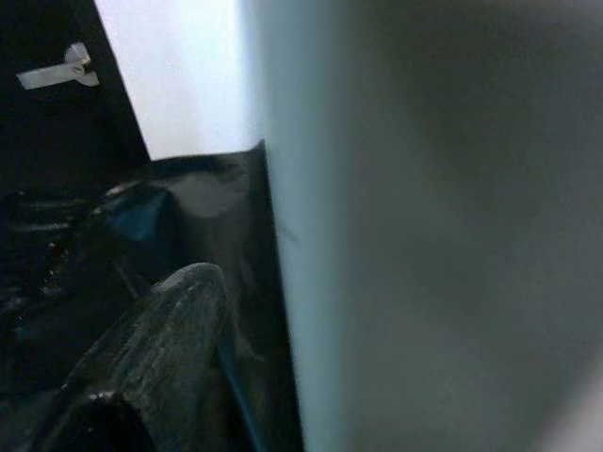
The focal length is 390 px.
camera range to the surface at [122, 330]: 7 cm
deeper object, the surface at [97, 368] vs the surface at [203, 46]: The surface at [203, 46]
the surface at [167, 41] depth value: 52 cm
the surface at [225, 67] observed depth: 53 cm
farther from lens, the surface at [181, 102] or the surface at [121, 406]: The surface at [181, 102]
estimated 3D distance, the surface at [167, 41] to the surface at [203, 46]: 5 cm
